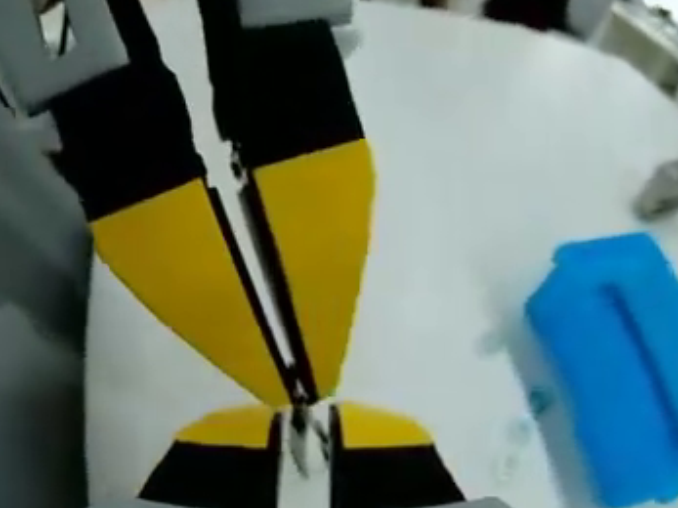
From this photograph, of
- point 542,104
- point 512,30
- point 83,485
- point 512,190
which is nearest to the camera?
point 83,485

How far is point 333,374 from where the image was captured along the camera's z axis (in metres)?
0.075

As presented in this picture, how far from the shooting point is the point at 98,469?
0.487 feet

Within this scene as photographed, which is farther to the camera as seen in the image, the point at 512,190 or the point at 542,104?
the point at 542,104

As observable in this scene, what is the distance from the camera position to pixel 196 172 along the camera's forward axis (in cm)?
6.2

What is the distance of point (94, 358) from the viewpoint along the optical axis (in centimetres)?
18.1

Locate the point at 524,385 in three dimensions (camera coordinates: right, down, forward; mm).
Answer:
(111, 81, 222)

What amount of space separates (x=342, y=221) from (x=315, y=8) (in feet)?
0.116

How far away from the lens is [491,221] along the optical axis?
0.306 meters

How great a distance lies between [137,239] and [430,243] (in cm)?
23.8

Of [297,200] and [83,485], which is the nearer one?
[297,200]

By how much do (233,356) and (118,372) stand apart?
0.149m

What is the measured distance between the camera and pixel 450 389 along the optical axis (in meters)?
0.214

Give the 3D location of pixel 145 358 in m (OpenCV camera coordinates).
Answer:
(-0.096, 0.056, 0.190)

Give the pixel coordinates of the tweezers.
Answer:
[262, 290]

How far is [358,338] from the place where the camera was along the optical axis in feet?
0.733

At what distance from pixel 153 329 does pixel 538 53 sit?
746 mm

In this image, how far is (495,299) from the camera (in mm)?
258
